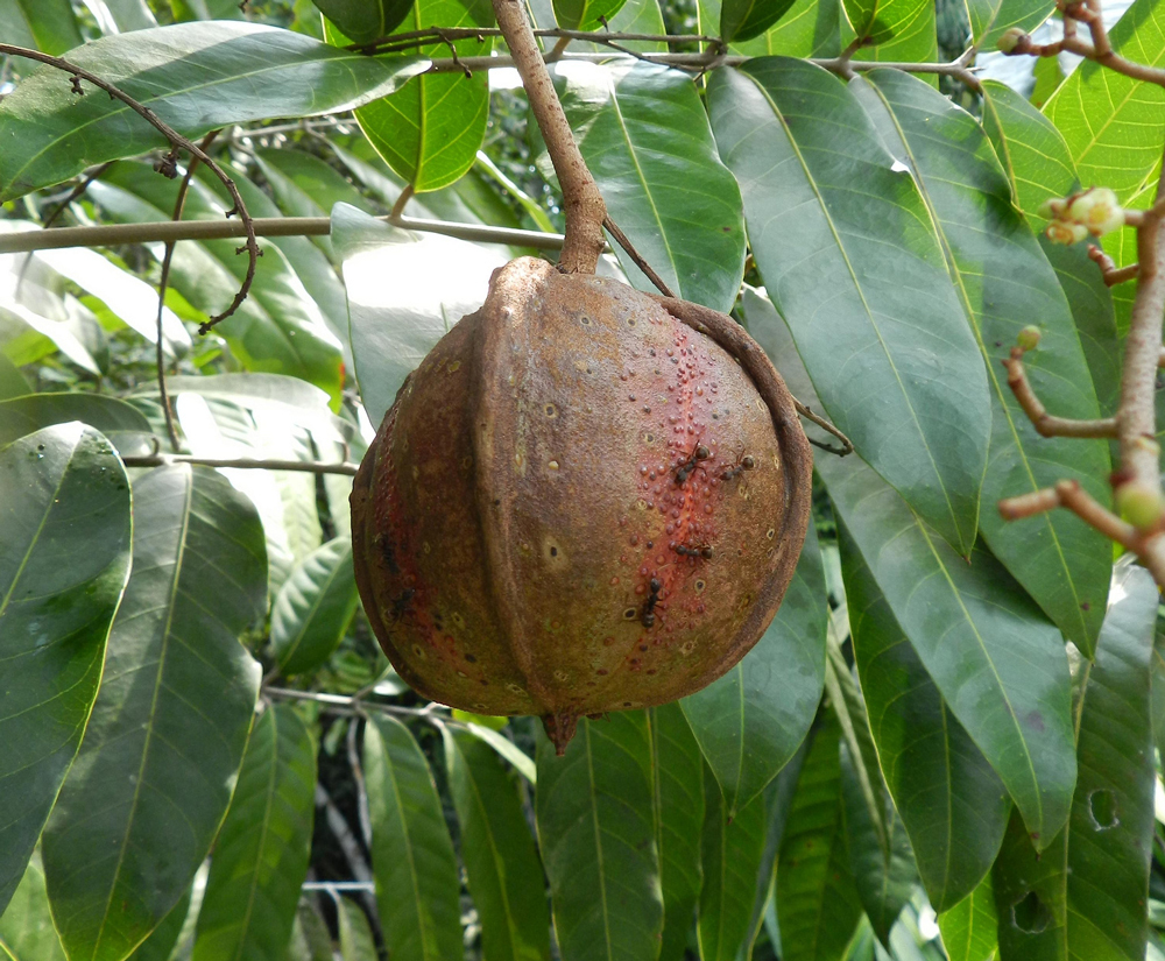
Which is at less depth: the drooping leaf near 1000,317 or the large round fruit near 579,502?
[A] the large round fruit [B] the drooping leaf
[A]
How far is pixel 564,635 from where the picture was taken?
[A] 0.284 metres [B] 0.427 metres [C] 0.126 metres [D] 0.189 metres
[A]
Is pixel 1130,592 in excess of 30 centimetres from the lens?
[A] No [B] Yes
[B]
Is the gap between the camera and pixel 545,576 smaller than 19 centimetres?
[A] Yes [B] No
[B]
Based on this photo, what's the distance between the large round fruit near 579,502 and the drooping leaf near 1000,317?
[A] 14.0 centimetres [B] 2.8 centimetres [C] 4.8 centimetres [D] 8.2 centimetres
[A]
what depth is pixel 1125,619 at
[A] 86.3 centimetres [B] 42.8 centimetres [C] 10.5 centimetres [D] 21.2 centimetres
[B]
